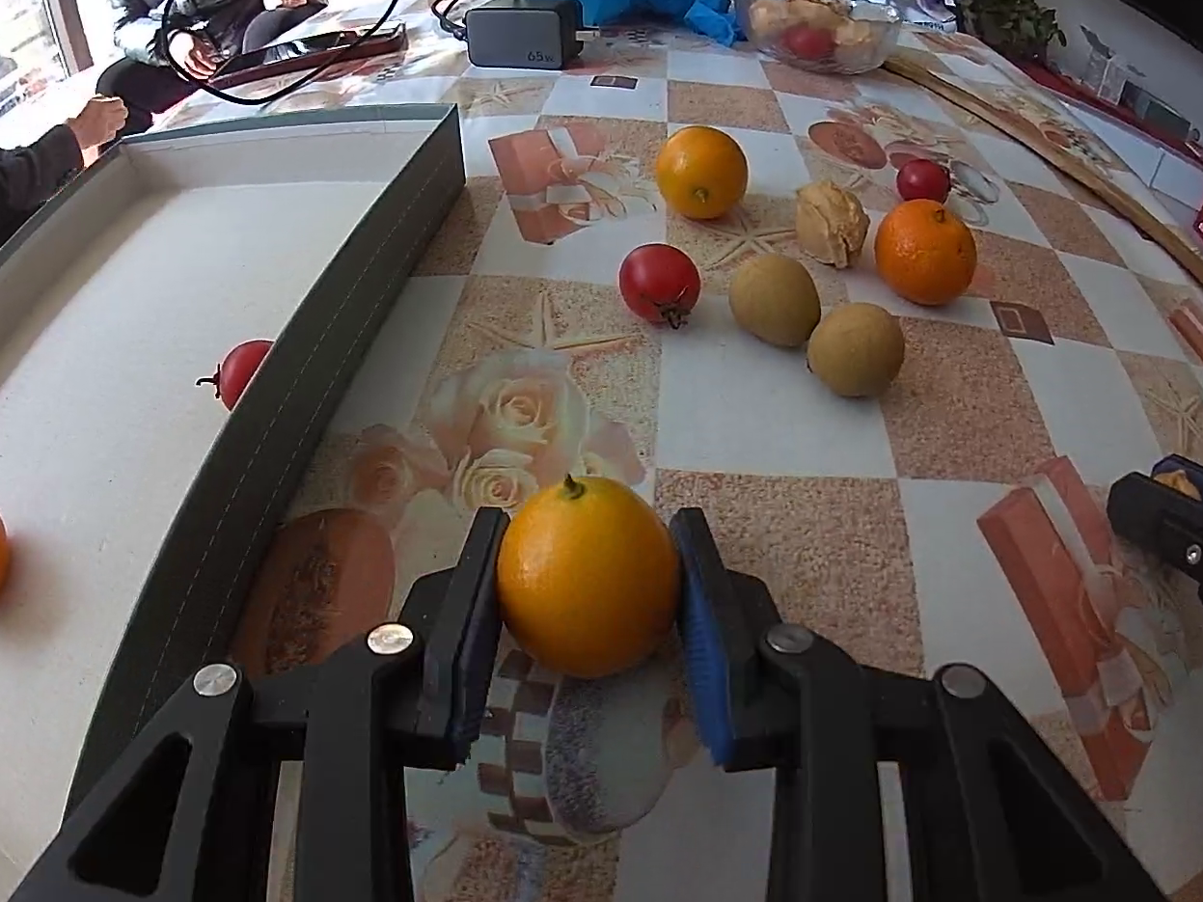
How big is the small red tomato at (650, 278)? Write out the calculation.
True size ≈ 2.3 cm
Endpoints: (622, 265), (696, 301)
Size in pixels = √((696 - 622)² + (301 - 265)²) = 82 px
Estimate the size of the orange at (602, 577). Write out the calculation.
True size ≈ 3.1 cm
Endpoints: (496, 577), (679, 577)
Size in pixels = 679 - 496 = 183 px
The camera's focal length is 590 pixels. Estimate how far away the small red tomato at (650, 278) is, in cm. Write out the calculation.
Depth = focal length × true size / size in pixels = 590 × 2.3 / 82 = 16.5 cm
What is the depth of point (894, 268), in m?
0.176
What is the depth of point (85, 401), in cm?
15.1
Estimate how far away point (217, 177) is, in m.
0.233
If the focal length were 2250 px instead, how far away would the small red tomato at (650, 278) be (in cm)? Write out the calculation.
Depth = focal length × true size / size in pixels = 2250 × 2.3 / 82 = 63.1 cm
